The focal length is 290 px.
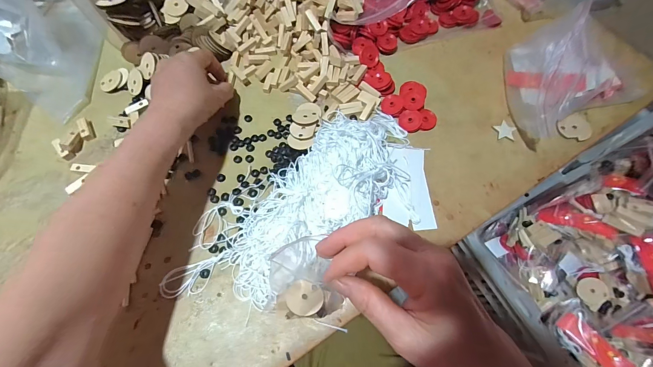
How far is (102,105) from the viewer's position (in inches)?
15.69

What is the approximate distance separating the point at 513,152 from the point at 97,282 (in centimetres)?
44.2

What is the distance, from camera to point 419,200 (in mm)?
336

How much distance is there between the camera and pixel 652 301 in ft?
1.178

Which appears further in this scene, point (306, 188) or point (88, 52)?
point (88, 52)

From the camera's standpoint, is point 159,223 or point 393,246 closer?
point 393,246

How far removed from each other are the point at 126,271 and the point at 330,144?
0.227m

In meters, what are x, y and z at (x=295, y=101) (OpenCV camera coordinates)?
(-0.042, -0.113, 0.398)

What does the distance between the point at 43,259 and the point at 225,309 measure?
0.157 metres

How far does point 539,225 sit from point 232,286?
426 millimetres

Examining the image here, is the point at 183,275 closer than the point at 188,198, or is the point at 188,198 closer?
the point at 183,275

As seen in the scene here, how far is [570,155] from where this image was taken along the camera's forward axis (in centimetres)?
35.2

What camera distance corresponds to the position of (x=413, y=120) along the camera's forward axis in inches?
14.50

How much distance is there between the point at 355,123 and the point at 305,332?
239 millimetres

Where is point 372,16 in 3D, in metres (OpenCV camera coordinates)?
(0.060, -0.216, 0.373)

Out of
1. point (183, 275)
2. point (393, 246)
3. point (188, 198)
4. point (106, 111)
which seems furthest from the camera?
point (106, 111)

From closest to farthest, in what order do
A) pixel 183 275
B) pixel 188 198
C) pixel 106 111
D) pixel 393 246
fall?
pixel 393 246 → pixel 183 275 → pixel 188 198 → pixel 106 111

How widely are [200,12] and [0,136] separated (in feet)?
1.027

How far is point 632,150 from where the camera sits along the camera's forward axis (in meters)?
0.407

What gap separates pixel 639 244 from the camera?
0.366m

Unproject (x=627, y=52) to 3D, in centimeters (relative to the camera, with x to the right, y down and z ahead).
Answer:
(40.4, -17.5, 38.6)

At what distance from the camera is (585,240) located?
414 mm

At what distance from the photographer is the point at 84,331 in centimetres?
21.2
